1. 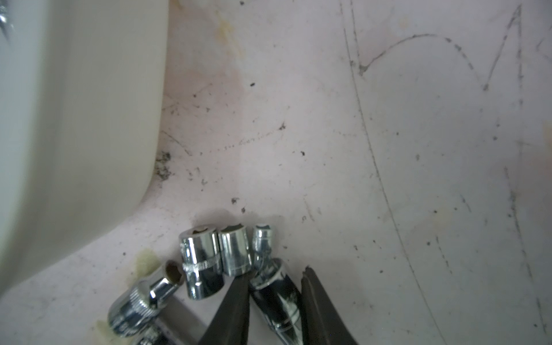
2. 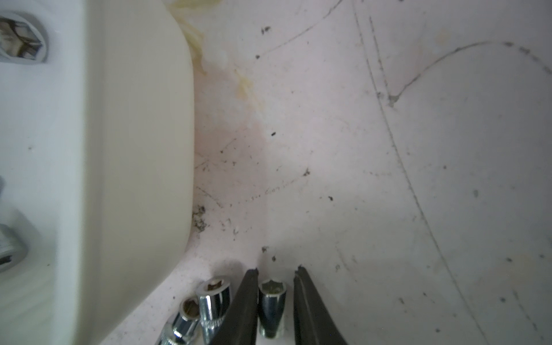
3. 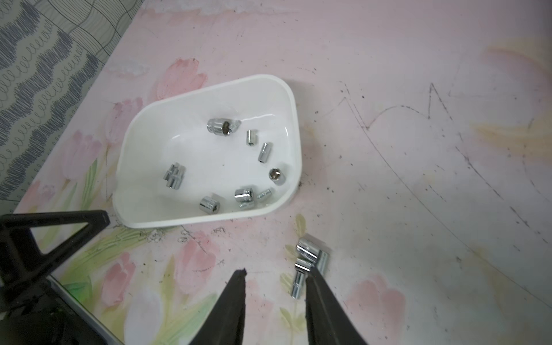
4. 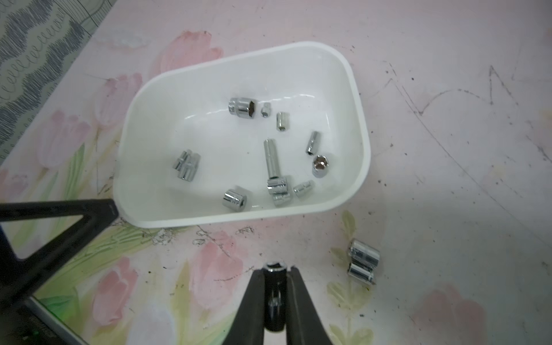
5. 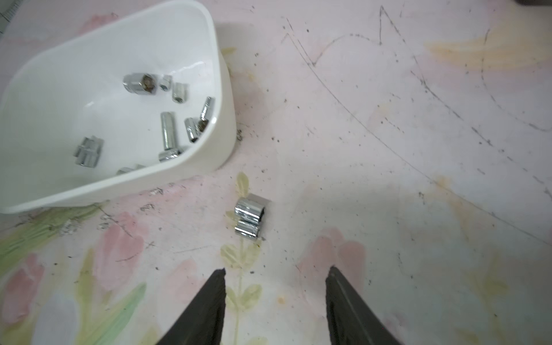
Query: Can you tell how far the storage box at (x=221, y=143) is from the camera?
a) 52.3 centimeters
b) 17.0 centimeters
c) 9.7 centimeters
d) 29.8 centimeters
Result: b
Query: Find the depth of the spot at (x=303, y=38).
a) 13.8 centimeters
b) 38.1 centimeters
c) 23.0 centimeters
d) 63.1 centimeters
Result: c
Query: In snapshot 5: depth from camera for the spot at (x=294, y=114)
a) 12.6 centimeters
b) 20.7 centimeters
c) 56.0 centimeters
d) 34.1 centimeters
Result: b
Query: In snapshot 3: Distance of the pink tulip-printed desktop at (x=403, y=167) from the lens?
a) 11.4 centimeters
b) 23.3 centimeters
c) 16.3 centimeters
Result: b
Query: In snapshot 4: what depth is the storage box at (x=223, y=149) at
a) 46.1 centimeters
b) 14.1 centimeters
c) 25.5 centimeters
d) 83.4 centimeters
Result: c
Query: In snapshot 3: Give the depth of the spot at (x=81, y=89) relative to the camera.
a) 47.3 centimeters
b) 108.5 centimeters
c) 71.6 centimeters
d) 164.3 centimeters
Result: a
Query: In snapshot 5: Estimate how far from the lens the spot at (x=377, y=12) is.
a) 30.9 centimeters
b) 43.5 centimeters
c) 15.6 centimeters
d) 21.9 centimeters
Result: d
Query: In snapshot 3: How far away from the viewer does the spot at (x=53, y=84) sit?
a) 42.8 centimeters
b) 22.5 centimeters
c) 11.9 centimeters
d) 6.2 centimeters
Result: a
